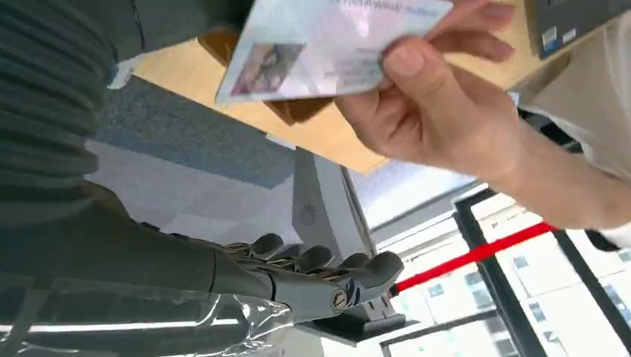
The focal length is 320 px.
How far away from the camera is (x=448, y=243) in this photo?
12.059ft

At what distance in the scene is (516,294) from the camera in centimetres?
286.8

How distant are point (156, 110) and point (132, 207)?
2.905ft

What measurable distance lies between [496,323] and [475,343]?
28.7cm

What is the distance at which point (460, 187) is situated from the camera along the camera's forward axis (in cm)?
335.5

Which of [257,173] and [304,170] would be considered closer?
[304,170]

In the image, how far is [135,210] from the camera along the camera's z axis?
6.818 ft

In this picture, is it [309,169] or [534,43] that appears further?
[309,169]

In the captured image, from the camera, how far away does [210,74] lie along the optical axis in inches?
13.39

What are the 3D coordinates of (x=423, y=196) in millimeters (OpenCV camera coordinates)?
(1128, 168, 3390)

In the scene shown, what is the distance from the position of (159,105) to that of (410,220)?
2.971 m

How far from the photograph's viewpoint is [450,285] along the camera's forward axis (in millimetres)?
3433

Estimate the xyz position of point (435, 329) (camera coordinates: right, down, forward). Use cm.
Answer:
(125.7, 156.7, 335.7)

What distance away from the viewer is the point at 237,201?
93.05 inches

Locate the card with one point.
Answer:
[327, 44]

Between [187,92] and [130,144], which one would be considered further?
[130,144]

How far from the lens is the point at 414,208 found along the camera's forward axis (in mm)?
3654

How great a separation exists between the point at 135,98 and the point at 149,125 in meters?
0.177
